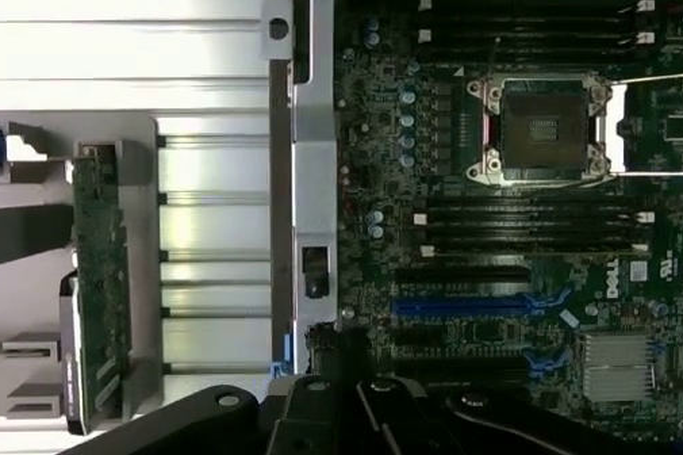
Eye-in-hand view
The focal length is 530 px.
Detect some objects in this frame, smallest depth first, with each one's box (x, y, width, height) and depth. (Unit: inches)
1. green circuit board: [61, 144, 70, 291]; 12.0 in
2. gray rectangular block: [3, 332, 58, 30]; 13.5 in
3. gray rectangular block: [7, 382, 55, 36]; 13.5 in
4. blue plastic part: [523, 348, 48, 30]; 13.6 in
5. blue plastic part: [391, 288, 180, 29]; 13.7 in

